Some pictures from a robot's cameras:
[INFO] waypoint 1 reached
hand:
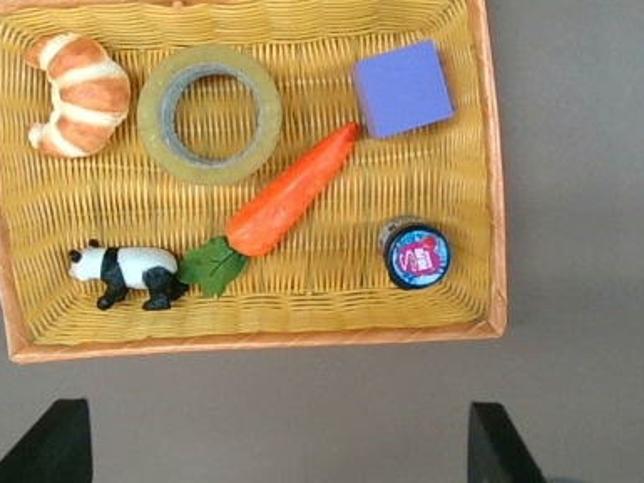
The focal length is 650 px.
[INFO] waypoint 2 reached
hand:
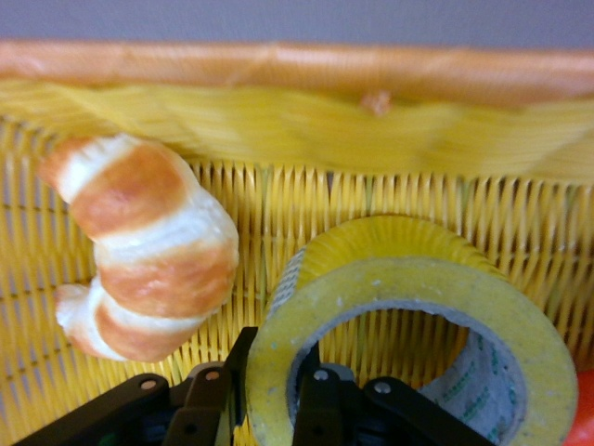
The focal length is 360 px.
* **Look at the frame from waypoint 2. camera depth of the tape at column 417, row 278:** 107 mm
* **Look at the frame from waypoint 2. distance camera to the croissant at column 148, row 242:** 125 mm
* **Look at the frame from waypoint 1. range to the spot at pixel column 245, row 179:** 557 mm
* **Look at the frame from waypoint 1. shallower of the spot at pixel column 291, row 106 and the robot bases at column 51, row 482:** the robot bases at column 51, row 482
